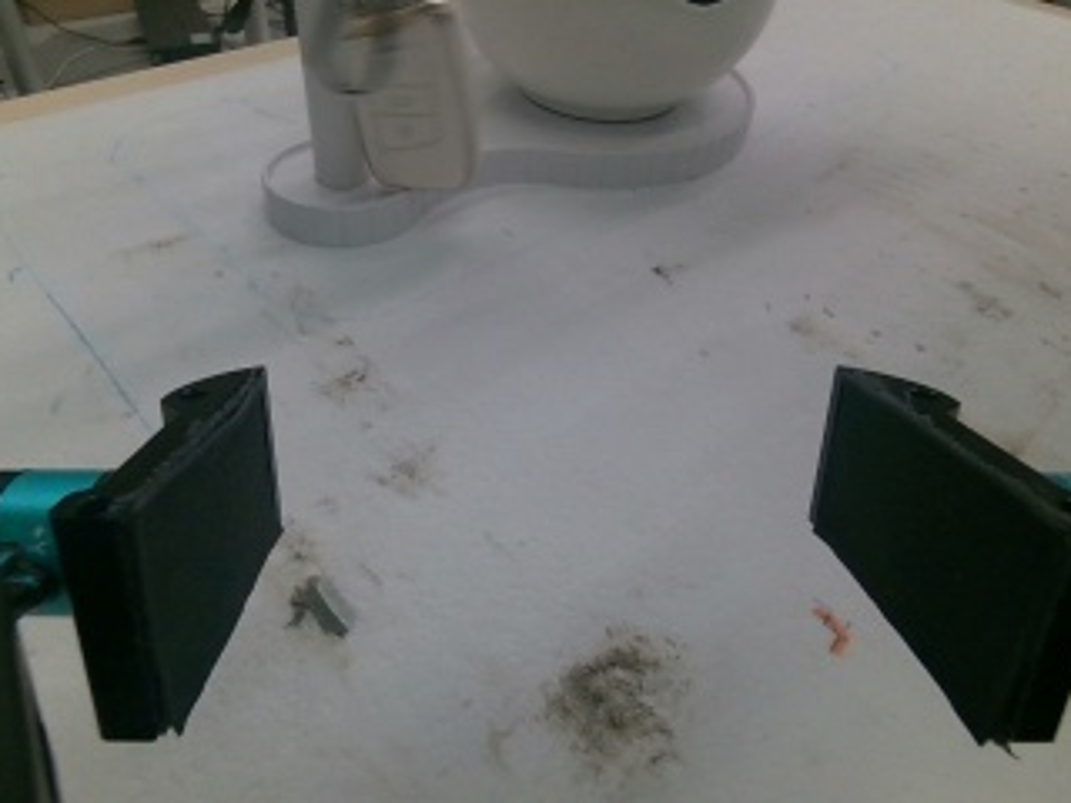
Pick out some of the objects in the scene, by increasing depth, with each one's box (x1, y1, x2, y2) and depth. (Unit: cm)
small gray debris piece: [291, 575, 355, 639]; 16.3 cm
white stand mixer: [261, 0, 753, 248]; 24.3 cm

